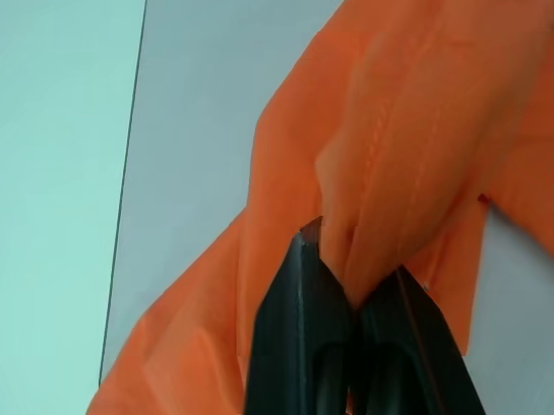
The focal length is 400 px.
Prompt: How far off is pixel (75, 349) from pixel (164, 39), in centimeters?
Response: About 24.0 cm.

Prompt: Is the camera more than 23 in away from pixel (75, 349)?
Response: Nope.

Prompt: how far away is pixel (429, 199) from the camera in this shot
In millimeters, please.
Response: About 63 mm.

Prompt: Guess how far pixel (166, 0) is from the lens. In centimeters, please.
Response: About 33.1 cm.

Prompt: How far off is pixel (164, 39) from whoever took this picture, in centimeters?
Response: About 32.0 cm.

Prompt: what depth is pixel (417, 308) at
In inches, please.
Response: About 2.5 in.

